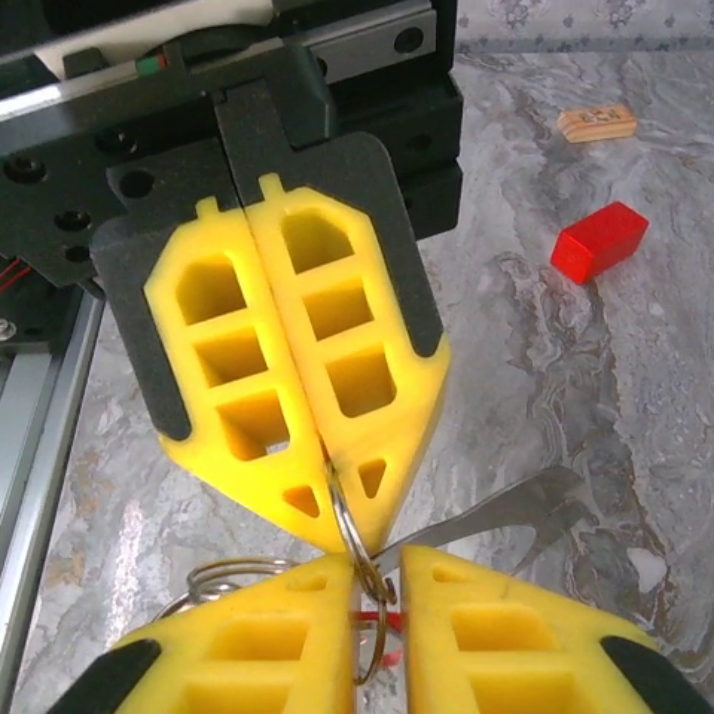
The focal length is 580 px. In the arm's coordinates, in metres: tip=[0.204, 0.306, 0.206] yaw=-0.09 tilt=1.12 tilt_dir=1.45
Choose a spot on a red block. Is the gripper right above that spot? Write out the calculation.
Red block: at (606, 237)
Going straight down, the gripper lands at: (381, 577)
Gap right in the picture ~ 0.163 m
Gap up in the picture ~ 0.273 m
Picture right, in the arm's axes = (cos(yaw), sin(yaw)) = (cos(-0.09), sin(-0.09)) = (0.996, -0.090)
Picture up, in the arm's axes = (-sin(yaw), cos(yaw)) = (0.090, 0.996)
Move = gap right * picture right + gap up * picture up = 0.163 * (0.996, -0.090) + 0.273 * (0.090, 0.996) = (0.187, 0.257) m
Goal = tip + move = (0.204, 0.306) + (0.187, 0.257) = (0.391, 0.563) m
Distance to move = sqrt(0.187**2 + 0.257**2) = 0.318 m
Lined up (within 0.02 m)? 0.318 >= 0.02, so no
